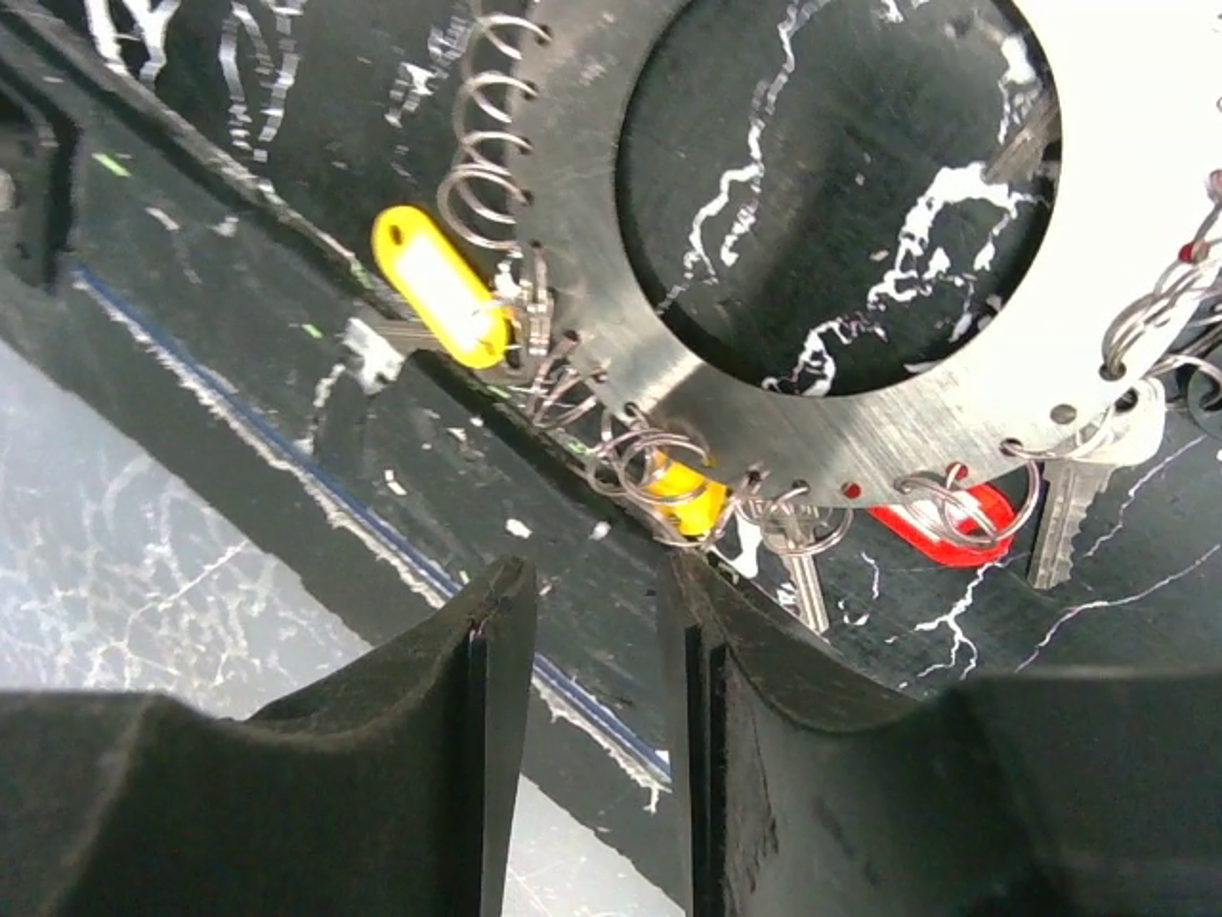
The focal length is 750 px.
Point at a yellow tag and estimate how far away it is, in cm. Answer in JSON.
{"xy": [422, 266], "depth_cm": 19.8}
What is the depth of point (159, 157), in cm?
23.1
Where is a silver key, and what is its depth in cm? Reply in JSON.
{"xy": [1075, 478], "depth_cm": 15.8}
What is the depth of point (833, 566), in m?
0.192
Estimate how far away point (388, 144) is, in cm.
19.1
